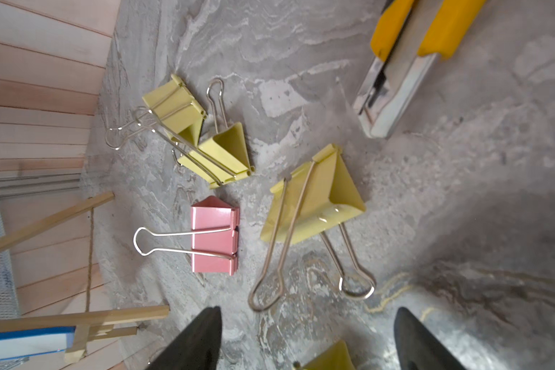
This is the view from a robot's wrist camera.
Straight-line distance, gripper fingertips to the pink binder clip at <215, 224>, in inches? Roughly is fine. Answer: 4 inches.
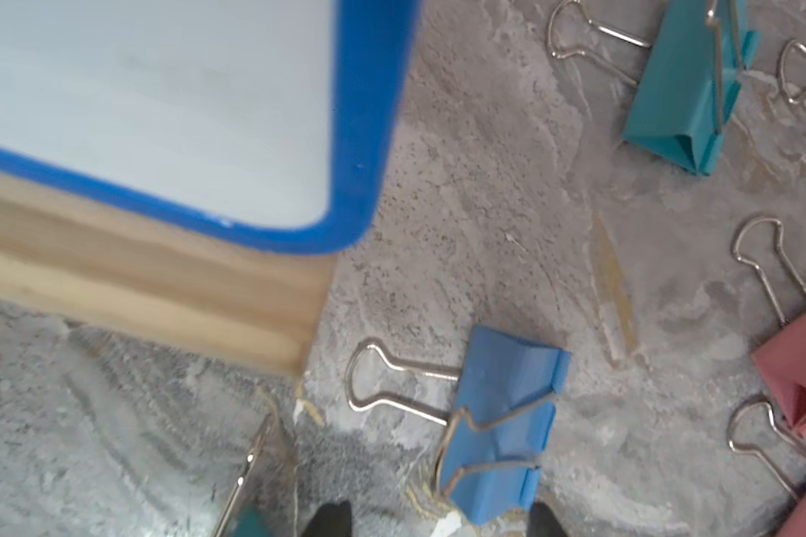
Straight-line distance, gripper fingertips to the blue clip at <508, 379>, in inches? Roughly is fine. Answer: 3 inches.
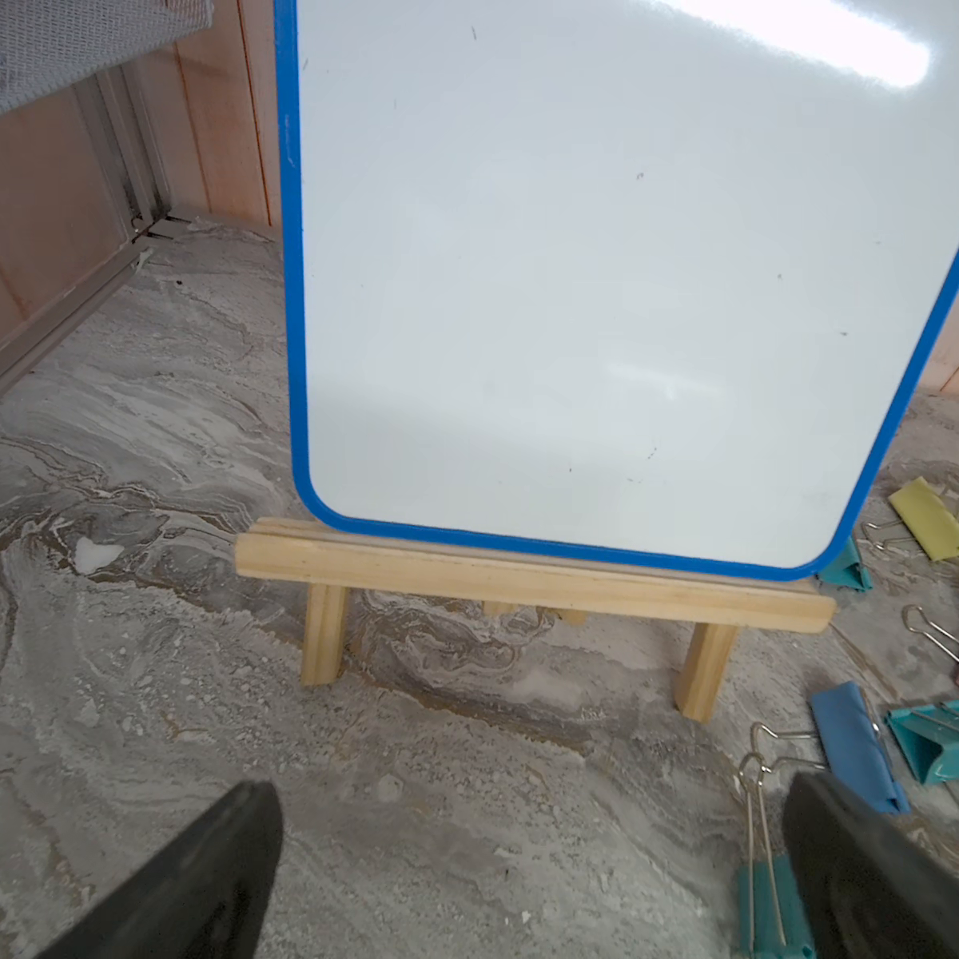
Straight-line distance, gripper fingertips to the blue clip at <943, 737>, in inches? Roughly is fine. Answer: 11 inches.
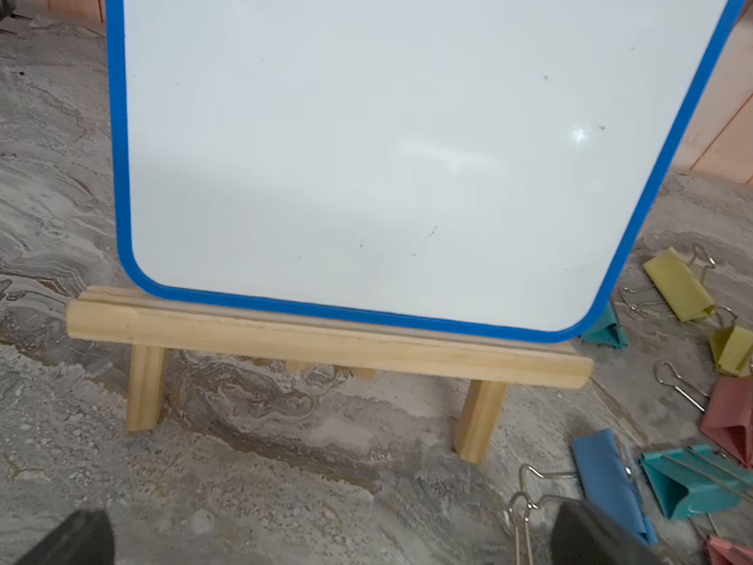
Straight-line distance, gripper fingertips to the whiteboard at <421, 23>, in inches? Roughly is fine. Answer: 6 inches.
